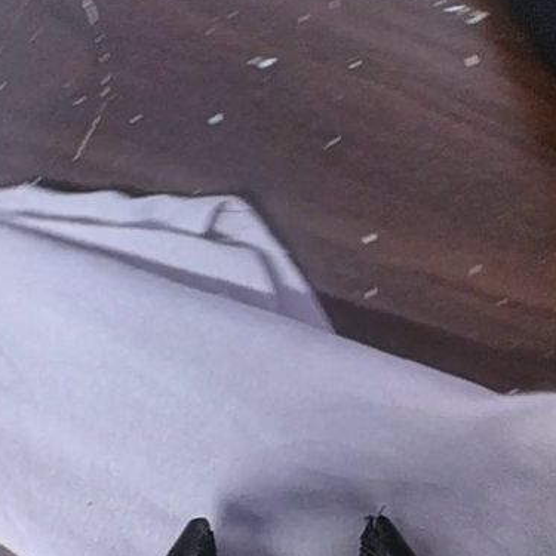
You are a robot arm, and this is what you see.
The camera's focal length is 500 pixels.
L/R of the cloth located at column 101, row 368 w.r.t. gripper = left
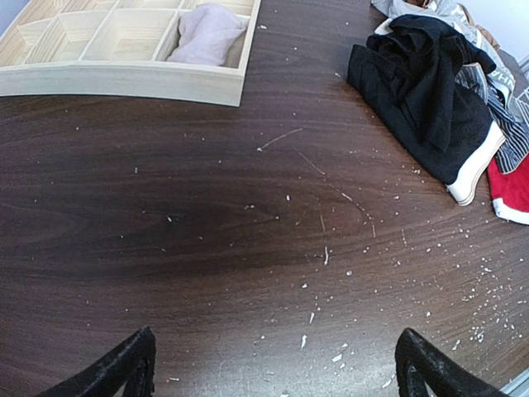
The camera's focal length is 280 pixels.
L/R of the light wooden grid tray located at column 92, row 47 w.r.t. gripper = left
